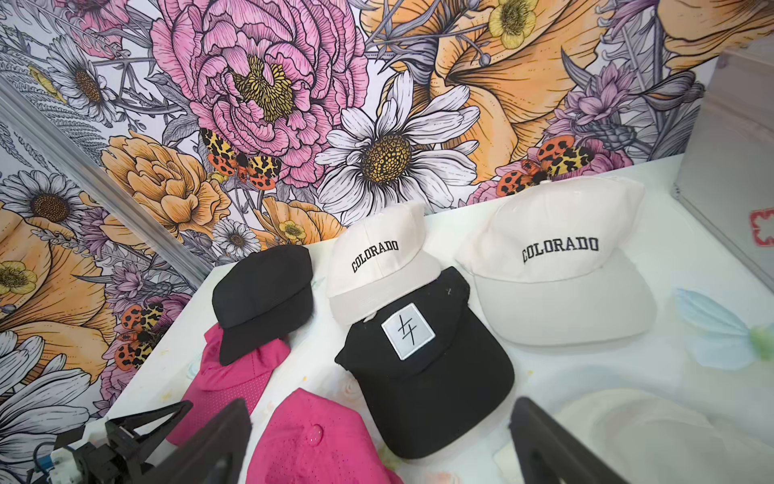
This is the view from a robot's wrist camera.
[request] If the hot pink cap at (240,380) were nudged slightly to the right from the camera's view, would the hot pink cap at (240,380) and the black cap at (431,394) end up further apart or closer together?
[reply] closer together
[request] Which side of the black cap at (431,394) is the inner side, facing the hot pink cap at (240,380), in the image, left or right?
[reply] left
